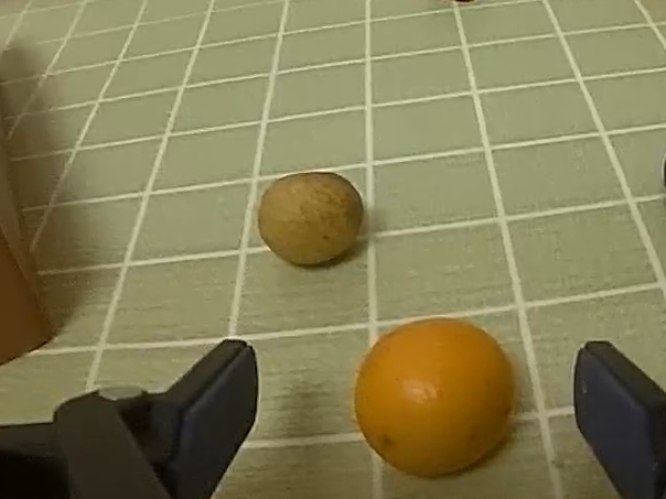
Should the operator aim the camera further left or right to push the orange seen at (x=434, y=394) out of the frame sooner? Left.
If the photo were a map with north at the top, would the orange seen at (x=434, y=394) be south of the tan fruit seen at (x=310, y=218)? Yes.
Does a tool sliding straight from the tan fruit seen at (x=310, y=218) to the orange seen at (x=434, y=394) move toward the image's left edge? No.
